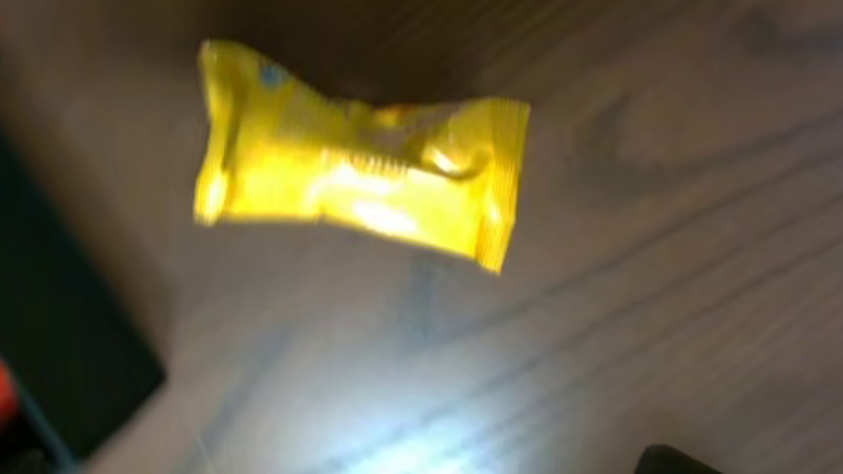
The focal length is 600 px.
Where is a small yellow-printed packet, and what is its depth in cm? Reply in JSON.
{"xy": [404, 171], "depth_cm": 20.0}
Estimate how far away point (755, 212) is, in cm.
23.1
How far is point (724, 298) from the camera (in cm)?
23.7
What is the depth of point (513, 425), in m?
0.25
